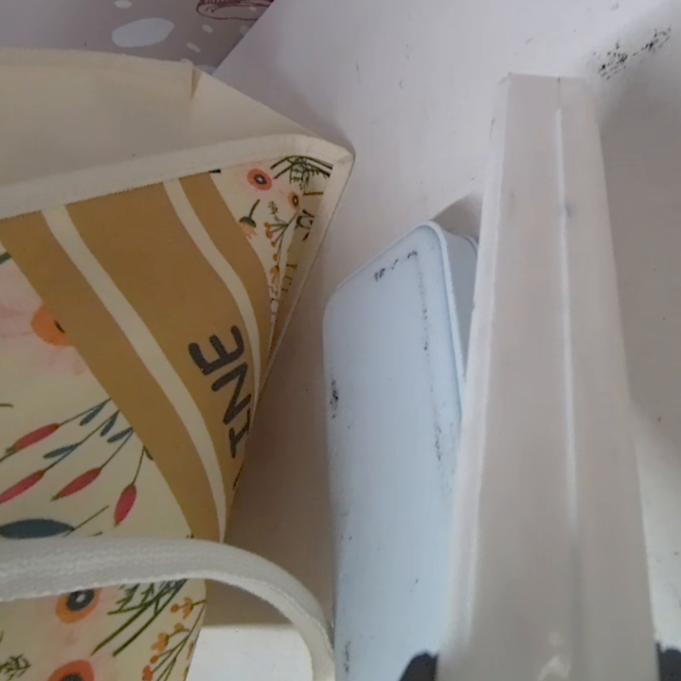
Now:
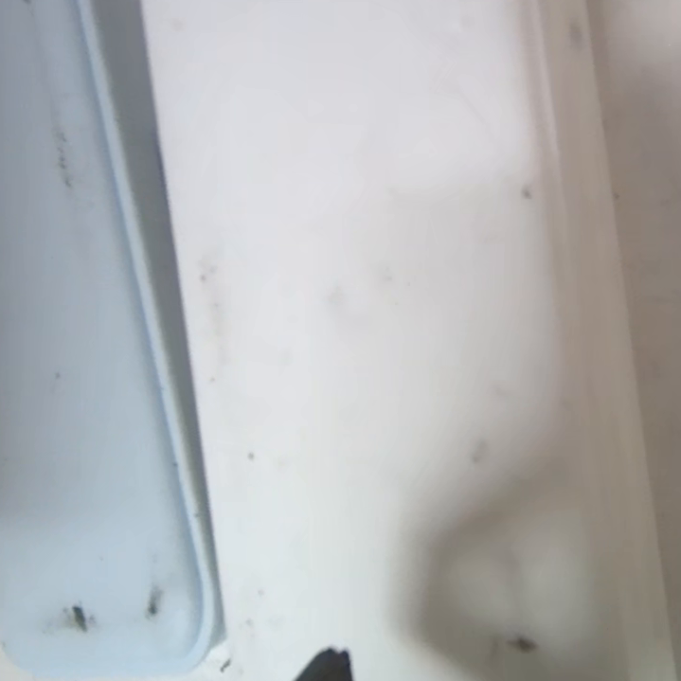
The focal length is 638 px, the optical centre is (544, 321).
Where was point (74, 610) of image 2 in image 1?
out of view
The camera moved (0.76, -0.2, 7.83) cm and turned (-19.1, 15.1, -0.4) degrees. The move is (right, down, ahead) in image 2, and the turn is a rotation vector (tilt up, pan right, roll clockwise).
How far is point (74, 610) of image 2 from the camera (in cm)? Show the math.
Match in image 1: out of view, so can't triangulate
Estimated depth ≈ 15.5 cm
